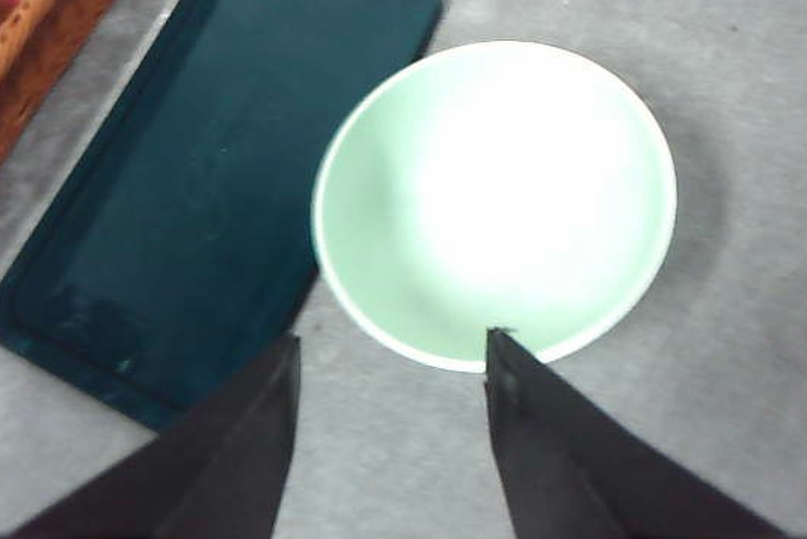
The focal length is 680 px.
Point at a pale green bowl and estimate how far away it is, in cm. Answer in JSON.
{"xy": [495, 190], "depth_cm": 32.3}
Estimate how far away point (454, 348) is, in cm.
26.4
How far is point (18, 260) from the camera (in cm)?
36.9
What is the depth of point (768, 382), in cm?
25.8
